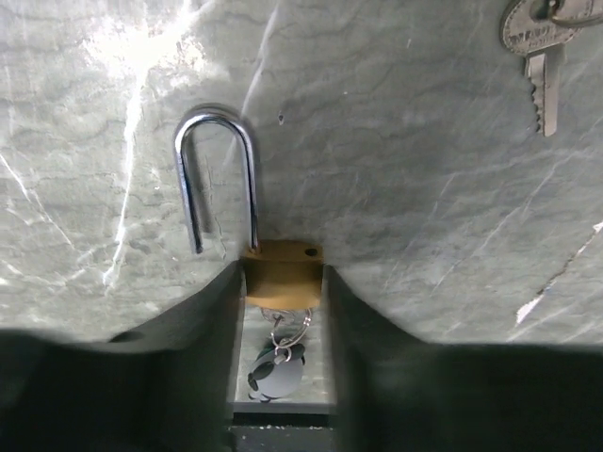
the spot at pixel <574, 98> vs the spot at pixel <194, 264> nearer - The spot at pixel <574, 98>
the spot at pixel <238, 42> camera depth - 9.6 centimetres
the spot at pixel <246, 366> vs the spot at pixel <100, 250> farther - The spot at pixel <246, 366>
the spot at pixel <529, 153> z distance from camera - 11.9 centimetres
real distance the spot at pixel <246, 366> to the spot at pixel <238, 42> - 17.7 centimetres
